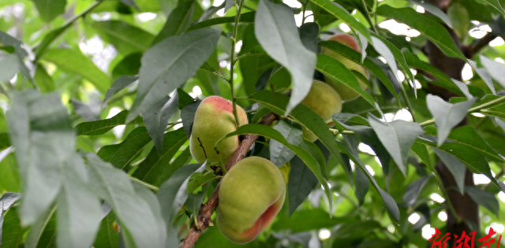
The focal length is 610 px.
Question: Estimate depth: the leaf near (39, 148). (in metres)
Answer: About 0.323 m.

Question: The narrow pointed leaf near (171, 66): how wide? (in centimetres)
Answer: About 3.3 cm.

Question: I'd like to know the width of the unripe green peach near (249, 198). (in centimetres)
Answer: About 5.0 cm.

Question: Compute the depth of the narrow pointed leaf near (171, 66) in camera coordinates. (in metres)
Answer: About 0.414 m.

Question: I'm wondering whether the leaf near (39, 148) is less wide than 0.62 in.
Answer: No.

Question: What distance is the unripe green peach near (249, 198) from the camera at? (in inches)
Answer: About 18.5 in.

